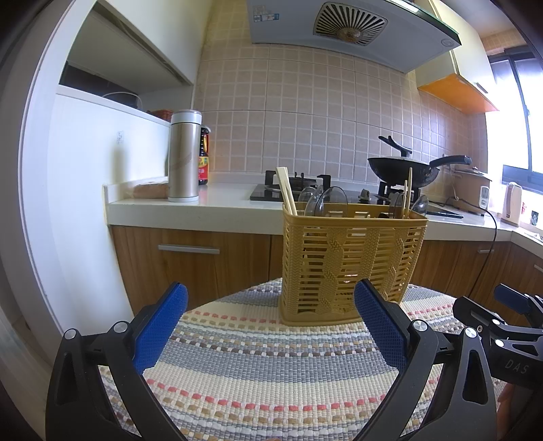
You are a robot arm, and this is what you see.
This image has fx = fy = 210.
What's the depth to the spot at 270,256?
0.431m
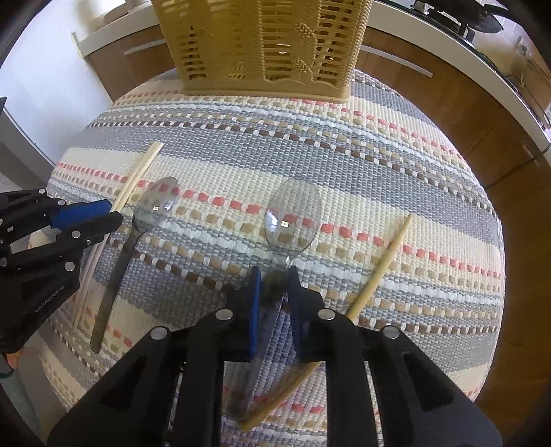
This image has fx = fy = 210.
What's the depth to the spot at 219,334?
0.069m
